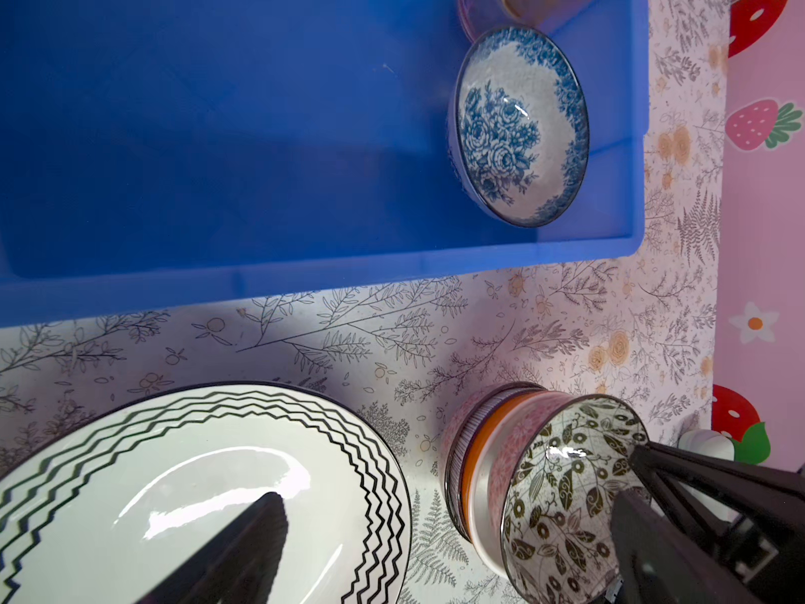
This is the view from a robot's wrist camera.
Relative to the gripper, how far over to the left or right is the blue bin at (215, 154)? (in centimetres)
13.1 centimetres to the left.

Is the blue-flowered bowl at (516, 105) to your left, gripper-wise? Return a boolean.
False

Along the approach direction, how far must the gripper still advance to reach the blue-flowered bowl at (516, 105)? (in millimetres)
244 millimetres.

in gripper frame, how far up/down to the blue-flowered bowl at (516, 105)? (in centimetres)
10.7 centimetres up.

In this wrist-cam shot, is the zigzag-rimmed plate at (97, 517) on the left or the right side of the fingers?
Left.

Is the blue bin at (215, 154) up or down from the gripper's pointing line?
Up.

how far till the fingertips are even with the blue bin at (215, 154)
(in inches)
5.9 inches.

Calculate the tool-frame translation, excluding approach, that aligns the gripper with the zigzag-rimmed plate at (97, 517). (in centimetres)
17.3 centimetres to the left, 6.9 centimetres down.

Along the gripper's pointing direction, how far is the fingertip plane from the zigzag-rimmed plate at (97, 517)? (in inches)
1.9 inches.

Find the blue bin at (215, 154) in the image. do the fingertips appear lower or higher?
Lower.

